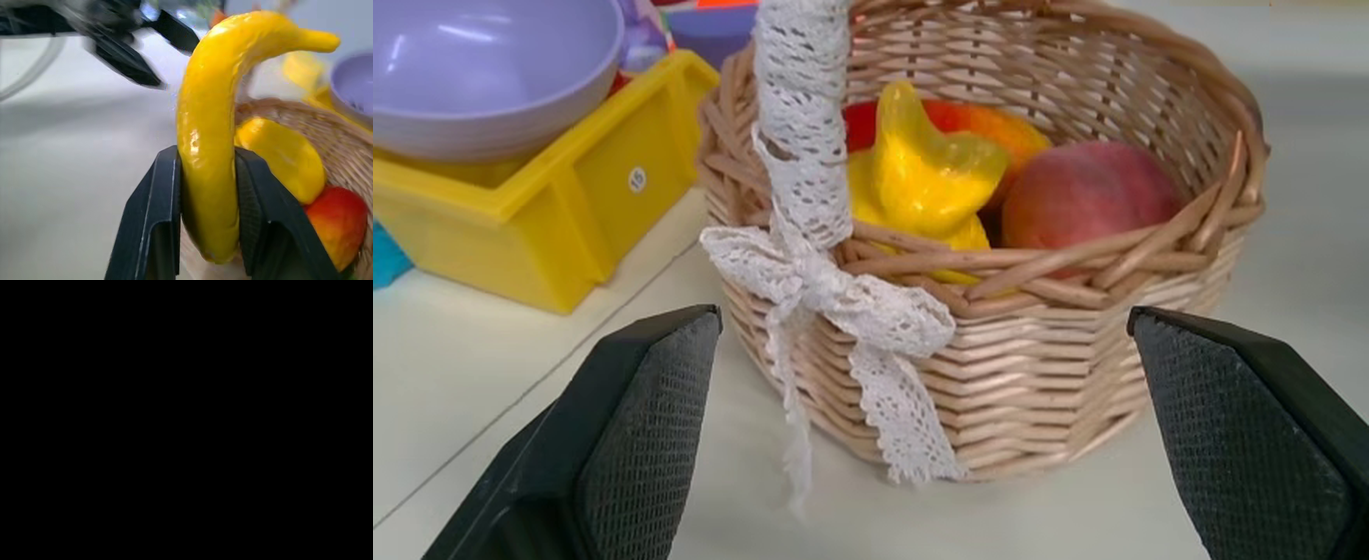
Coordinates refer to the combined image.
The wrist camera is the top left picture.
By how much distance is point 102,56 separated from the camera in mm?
187

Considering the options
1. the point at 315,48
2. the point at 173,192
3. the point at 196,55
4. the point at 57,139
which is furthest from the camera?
the point at 57,139

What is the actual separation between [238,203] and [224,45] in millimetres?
56

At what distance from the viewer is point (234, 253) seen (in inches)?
3.00

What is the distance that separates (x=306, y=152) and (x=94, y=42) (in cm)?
20.8

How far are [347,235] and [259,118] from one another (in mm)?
123

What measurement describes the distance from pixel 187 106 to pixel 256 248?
0.159 feet

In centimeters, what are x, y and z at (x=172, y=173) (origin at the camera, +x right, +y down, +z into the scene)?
(-0.3, 1.0, 6.9)

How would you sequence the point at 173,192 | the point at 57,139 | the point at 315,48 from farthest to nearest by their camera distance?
the point at 57,139 > the point at 315,48 > the point at 173,192

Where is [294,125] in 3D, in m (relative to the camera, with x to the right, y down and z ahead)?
(0.127, -0.017, 0.264)

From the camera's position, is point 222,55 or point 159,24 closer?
point 222,55

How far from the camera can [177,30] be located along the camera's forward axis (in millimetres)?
244

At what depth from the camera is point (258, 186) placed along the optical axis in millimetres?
64

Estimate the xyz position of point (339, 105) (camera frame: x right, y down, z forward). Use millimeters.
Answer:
(197, -43, 287)

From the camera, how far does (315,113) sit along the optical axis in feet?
0.787

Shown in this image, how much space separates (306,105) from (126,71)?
18.4 cm

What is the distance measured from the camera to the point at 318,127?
0.826 ft

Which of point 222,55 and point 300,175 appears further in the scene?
point 300,175

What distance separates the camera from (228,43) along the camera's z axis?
84 mm

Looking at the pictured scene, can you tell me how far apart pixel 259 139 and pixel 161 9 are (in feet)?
0.529

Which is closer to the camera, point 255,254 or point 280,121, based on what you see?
point 255,254

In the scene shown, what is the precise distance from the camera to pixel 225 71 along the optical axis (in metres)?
0.081

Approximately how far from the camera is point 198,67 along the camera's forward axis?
8.1cm
